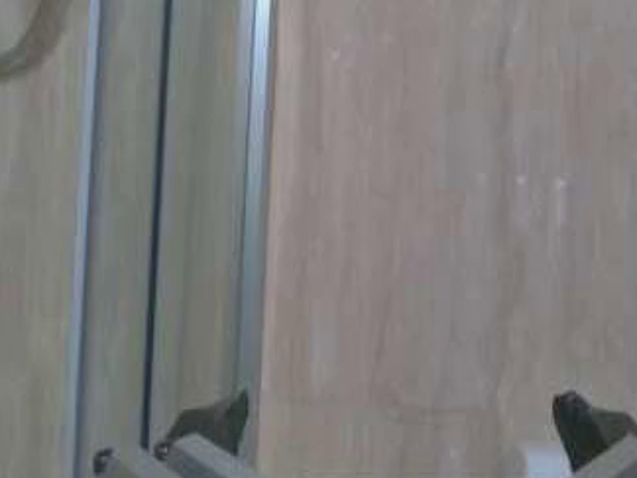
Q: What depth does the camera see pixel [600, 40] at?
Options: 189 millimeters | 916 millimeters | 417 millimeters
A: 916 millimeters
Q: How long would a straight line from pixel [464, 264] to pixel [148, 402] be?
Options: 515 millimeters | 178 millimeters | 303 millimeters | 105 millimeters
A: 515 millimeters
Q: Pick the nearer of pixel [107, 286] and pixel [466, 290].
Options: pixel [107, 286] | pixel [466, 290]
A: pixel [107, 286]
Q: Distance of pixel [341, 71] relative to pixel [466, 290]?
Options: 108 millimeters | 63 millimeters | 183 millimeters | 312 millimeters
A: 312 millimeters
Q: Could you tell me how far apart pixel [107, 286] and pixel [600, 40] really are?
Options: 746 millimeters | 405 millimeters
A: 746 millimeters
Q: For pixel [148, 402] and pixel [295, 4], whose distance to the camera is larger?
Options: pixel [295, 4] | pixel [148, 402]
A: pixel [295, 4]
